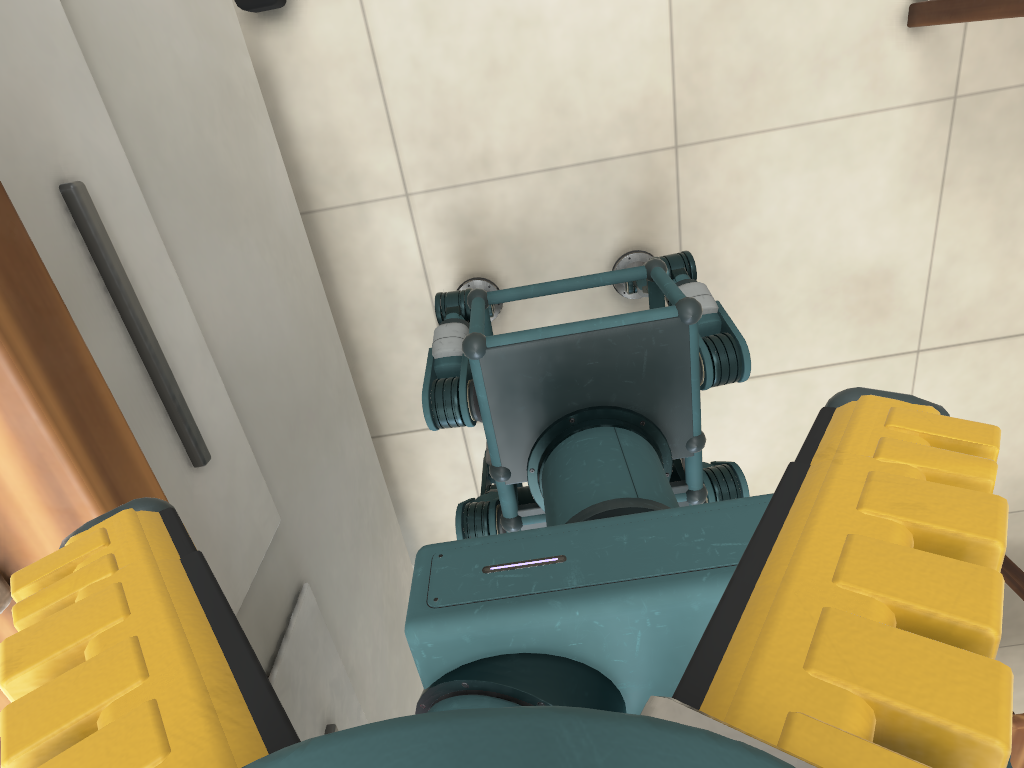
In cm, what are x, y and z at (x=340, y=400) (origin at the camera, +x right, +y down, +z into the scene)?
(-29.1, 2.8, 105.2)

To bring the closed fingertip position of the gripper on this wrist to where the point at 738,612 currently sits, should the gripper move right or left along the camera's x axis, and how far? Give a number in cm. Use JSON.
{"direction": "right", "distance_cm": 2.7}

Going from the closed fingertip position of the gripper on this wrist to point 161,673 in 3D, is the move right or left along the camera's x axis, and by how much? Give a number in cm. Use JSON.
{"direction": "left", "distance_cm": 3.9}

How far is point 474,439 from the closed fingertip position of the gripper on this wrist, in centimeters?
129.5

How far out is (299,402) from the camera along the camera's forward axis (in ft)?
2.873

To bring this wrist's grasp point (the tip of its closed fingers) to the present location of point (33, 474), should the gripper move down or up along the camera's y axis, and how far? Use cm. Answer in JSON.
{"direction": "down", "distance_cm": 2.7}

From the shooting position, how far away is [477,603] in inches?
18.47

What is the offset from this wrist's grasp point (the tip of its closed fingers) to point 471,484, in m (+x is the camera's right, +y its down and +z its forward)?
(-0.094, 0.213, 1.345)

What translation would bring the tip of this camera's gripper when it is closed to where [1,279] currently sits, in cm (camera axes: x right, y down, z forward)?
(-26.3, -7.8, 20.6)

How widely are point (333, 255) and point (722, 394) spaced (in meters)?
0.872

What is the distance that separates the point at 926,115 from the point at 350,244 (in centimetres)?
108.4

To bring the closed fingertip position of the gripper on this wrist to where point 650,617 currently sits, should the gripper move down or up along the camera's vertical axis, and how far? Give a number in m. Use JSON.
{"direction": "down", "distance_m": 0.148}

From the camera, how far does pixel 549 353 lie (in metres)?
0.766

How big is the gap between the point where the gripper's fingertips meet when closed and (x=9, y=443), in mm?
355

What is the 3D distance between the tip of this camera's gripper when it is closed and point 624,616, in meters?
0.379

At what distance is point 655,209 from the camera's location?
1182 mm

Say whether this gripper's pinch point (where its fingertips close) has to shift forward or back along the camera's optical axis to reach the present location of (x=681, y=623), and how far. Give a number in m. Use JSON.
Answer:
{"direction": "forward", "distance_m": 0.344}

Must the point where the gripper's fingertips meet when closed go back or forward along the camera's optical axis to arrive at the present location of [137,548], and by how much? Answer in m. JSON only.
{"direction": "back", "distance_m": 0.020}

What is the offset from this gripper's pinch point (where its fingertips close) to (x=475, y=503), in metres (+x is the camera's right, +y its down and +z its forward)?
(-0.057, 0.170, 0.889)

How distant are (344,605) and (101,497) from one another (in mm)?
613
